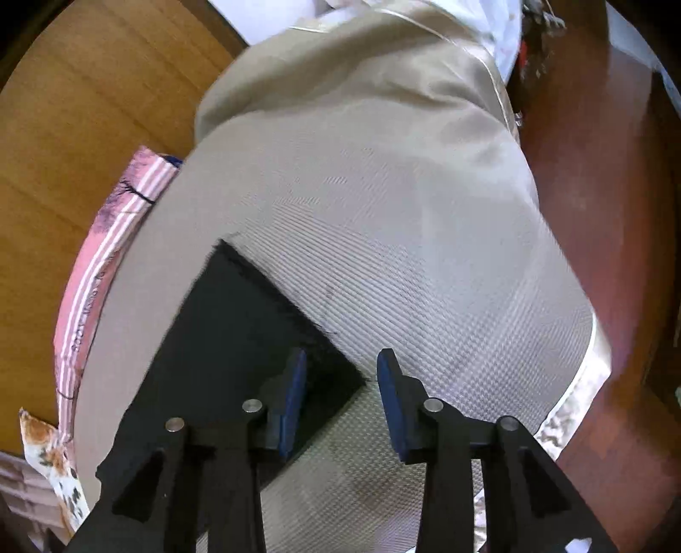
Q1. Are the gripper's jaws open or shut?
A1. The gripper's jaws are open.

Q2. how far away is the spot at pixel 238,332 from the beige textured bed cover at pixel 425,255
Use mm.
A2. 135

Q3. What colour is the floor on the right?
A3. Reddish brown

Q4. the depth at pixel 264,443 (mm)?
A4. 66

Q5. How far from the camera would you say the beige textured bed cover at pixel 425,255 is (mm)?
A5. 140

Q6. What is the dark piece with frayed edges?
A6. It is a piece of black cloth.

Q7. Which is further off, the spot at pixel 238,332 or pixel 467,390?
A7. spot at pixel 238,332

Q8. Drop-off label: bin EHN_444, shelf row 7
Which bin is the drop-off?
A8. EHN_444

